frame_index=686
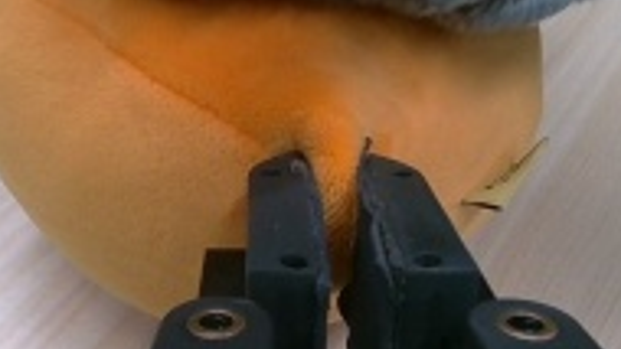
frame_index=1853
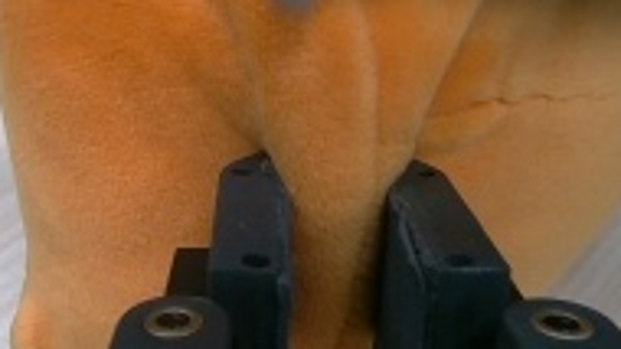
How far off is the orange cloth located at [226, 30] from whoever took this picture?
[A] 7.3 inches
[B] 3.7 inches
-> B
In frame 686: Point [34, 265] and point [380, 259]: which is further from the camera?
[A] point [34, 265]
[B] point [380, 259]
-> A
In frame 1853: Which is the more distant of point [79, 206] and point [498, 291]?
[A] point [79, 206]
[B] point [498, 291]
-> A
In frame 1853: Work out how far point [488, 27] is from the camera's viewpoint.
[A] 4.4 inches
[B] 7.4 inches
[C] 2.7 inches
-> A
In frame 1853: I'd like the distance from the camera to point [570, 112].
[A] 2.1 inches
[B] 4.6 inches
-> B
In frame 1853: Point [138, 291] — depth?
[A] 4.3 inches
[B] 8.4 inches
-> A
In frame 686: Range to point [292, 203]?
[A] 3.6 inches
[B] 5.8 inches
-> A
